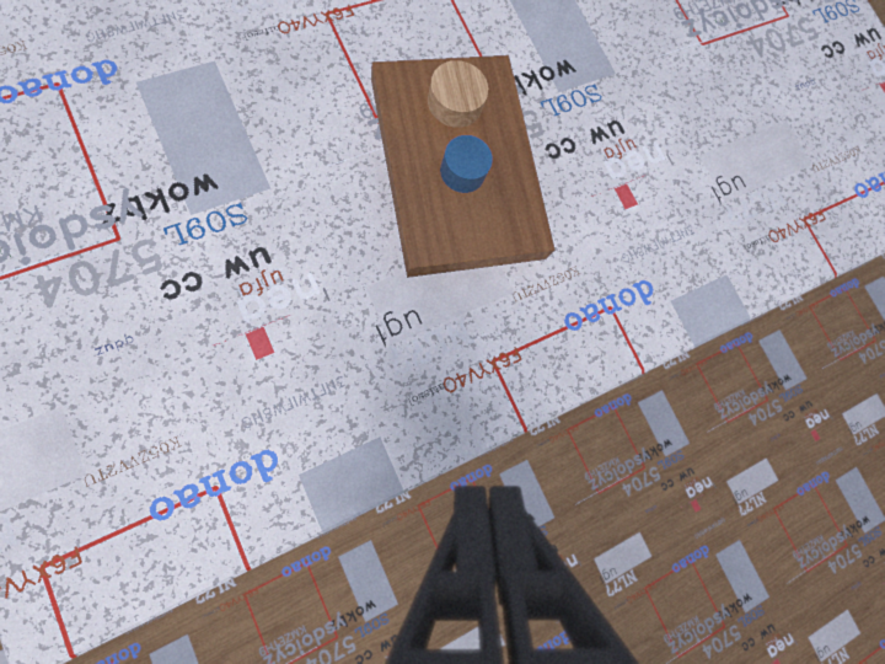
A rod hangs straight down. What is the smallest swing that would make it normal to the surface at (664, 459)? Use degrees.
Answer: 0
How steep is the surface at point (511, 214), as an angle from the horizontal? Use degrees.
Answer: 0
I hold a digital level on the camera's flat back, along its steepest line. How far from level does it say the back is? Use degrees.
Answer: 16
